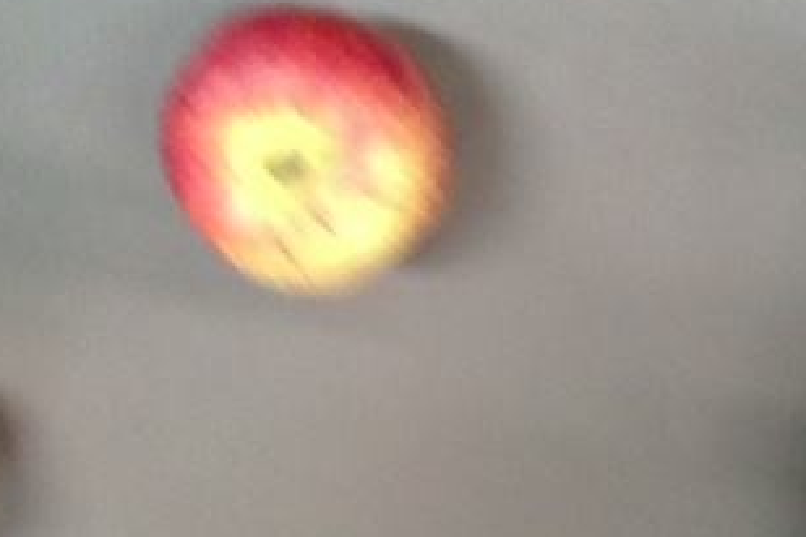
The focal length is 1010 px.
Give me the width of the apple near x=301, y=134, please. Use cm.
7.2 centimeters
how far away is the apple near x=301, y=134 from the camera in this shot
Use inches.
9.8 inches
